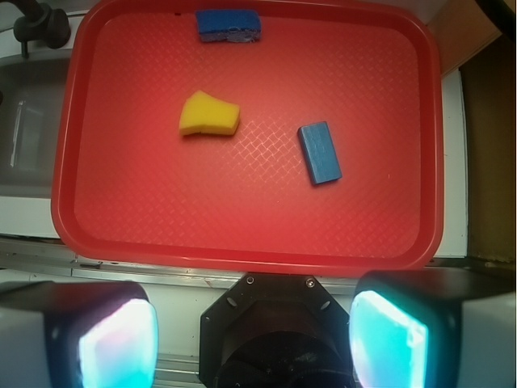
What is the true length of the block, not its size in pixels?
62mm
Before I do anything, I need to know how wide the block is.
32mm
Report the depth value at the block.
271mm
